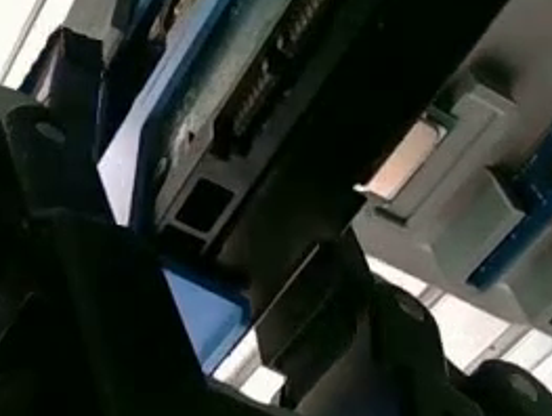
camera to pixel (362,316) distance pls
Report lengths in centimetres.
11.6
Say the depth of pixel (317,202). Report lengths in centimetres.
11.5
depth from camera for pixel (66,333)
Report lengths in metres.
0.080
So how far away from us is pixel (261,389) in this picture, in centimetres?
35.2
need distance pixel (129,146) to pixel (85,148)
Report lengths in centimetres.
2.5
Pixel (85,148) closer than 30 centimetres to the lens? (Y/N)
Y
